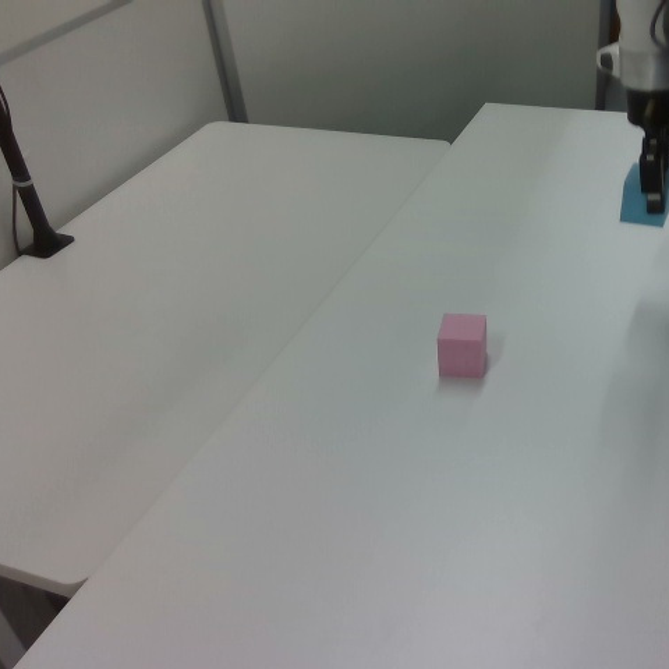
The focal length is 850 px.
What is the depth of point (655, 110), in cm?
105.7
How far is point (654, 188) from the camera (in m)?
1.106
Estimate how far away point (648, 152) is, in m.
1.080
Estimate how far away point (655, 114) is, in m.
1.060
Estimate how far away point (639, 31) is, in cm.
99.8
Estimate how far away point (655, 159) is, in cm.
106.8
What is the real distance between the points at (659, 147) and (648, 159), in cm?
2.6
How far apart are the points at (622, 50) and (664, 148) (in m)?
0.140
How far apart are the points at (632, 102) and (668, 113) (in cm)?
4.7
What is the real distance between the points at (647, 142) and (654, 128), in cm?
2.1
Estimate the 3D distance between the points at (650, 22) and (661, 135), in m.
0.151
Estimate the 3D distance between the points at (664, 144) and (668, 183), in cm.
10.1
